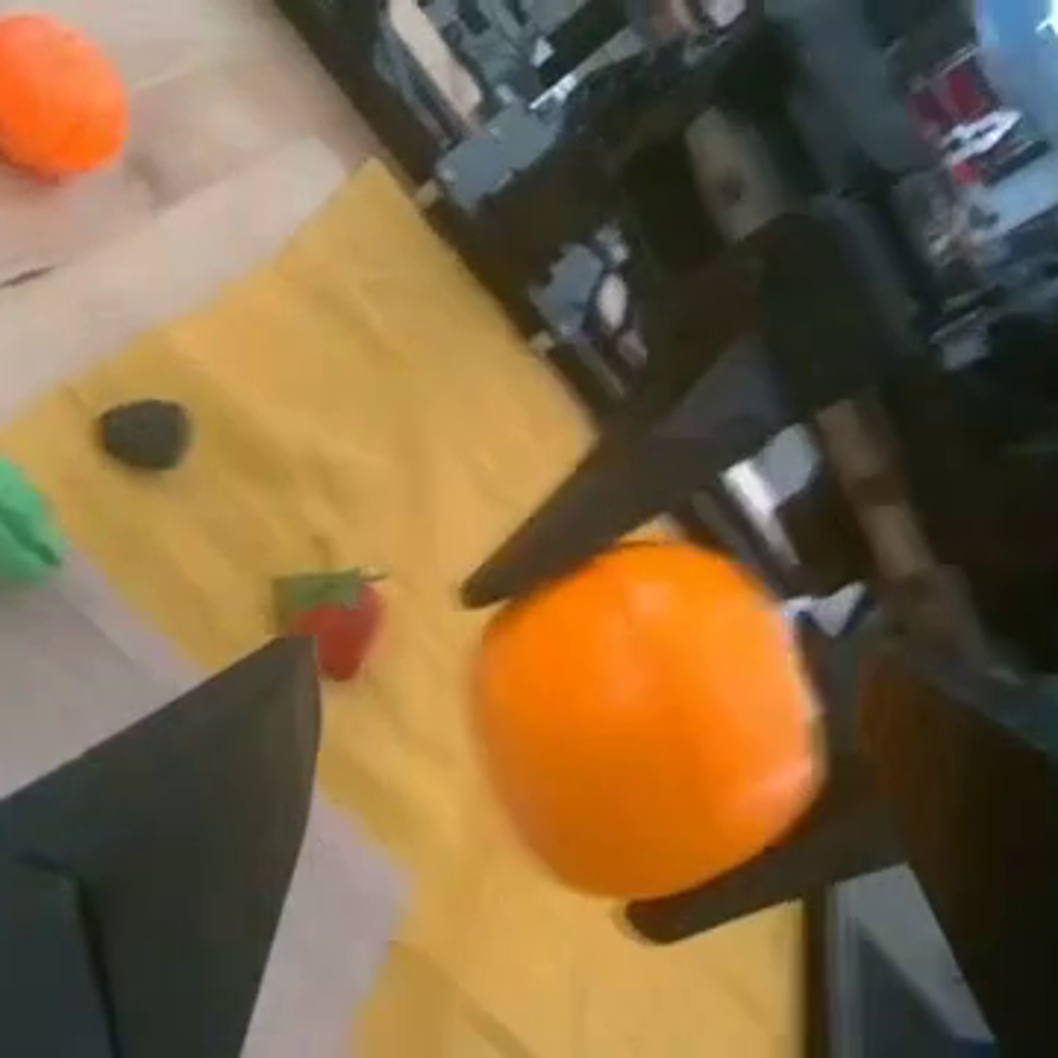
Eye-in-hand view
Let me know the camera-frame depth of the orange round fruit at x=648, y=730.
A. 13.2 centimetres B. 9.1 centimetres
A.
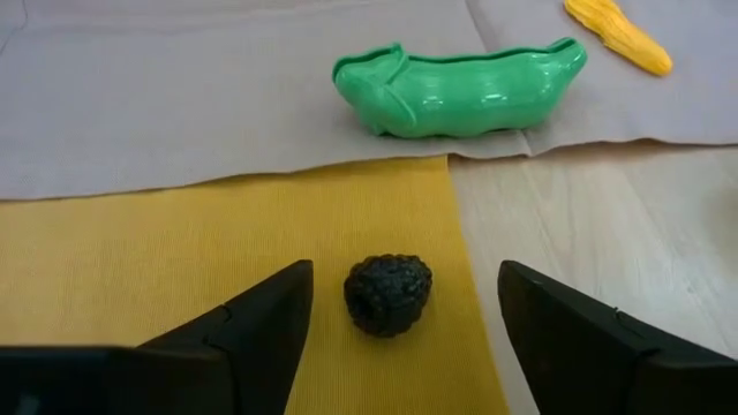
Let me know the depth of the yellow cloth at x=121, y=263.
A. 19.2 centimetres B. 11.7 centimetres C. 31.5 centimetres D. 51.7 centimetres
B.
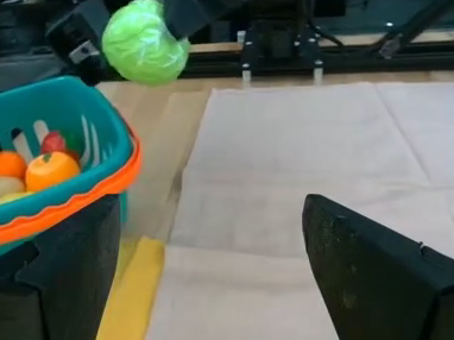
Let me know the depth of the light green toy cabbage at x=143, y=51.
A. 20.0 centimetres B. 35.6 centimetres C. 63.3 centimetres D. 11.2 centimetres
A.
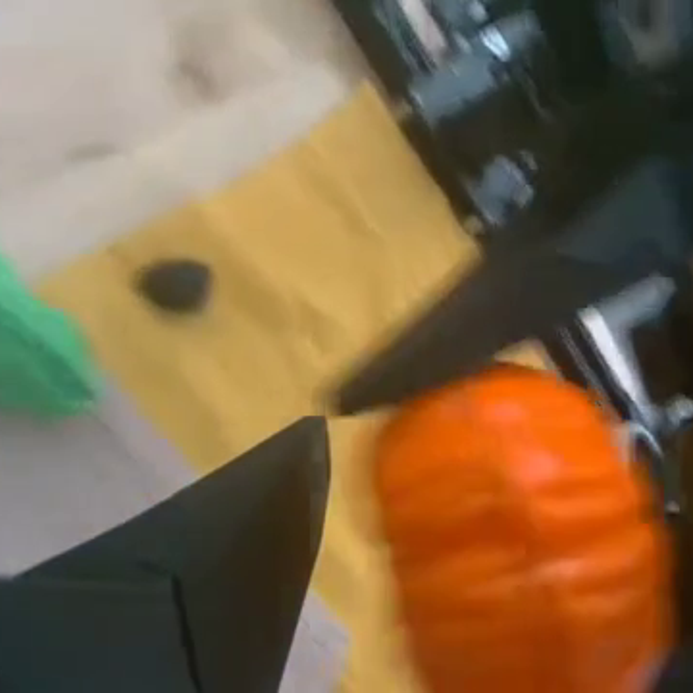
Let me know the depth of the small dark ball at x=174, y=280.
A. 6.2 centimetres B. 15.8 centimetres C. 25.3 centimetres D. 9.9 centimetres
C.
